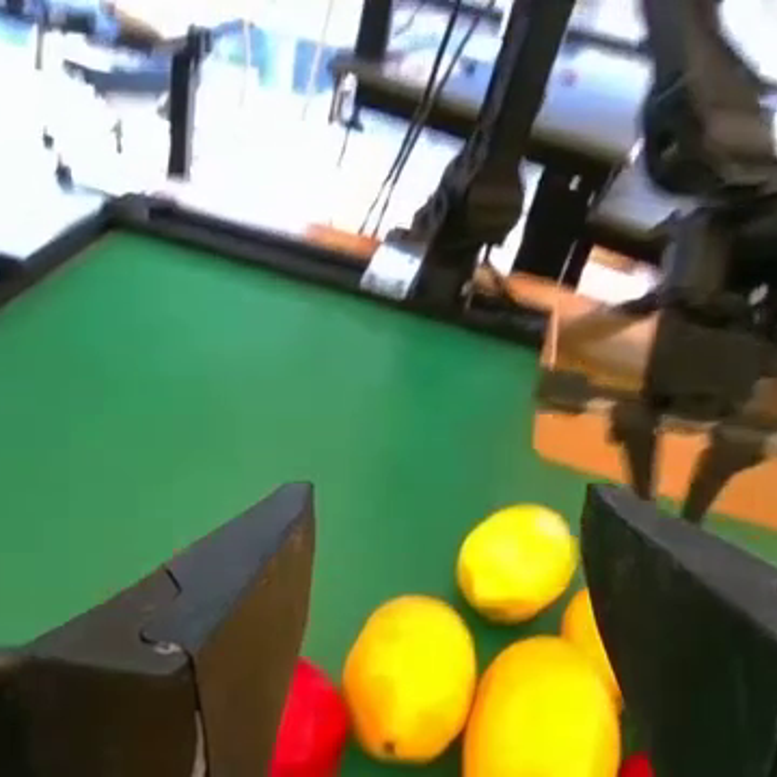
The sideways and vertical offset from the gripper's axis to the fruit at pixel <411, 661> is 0.1 centimetres right and 17.5 centimetres down.
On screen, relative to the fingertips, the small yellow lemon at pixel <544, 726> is lower.
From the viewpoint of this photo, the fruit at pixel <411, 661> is 33.0 centimetres away.
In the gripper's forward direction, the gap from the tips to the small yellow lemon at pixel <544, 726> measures 14.9 centimetres.
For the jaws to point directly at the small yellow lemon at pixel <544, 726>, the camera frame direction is down.
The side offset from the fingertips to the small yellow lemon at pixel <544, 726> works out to 6.1 centimetres right.
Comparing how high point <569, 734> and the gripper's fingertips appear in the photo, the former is lower.
